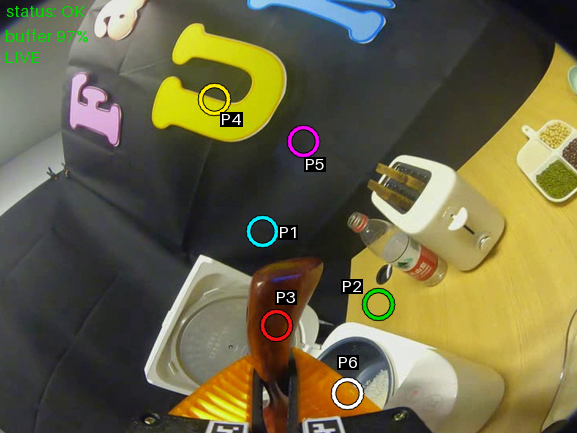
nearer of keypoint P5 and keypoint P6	keypoint P6
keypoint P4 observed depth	525 mm
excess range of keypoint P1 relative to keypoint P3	651 mm
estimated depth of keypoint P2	548 mm
